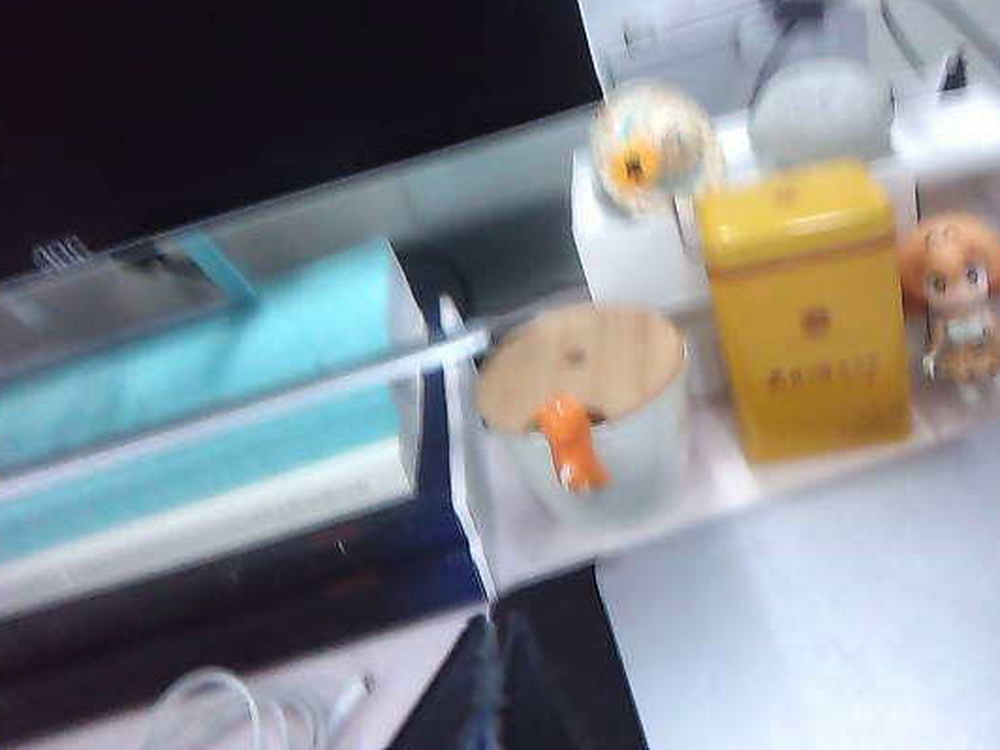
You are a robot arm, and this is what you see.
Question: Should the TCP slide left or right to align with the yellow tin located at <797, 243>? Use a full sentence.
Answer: To center on the yellow tin located at <797, 243>, the arm must translate right.

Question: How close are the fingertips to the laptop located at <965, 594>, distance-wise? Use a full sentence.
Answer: The laptop located at <965, 594> lies roughly 29.4 centimetres from the fingertips.

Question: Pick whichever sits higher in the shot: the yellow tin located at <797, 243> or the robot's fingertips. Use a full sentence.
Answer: In the shot, the yellow tin located at <797, 243> appears higher than the robot's fingertips.

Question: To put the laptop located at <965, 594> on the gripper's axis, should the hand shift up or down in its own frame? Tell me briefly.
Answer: It's down in the gripper's frame.

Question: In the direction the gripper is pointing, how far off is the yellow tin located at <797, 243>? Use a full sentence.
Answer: Measured along the approach axis, the fingertips are short of the yellow tin located at <797, 243> by 27.7 centimetres.

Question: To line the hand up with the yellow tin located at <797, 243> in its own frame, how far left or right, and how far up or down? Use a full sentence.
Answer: It's 9.8 centimetres right and 9.7 centimetres down in the gripper's frame.

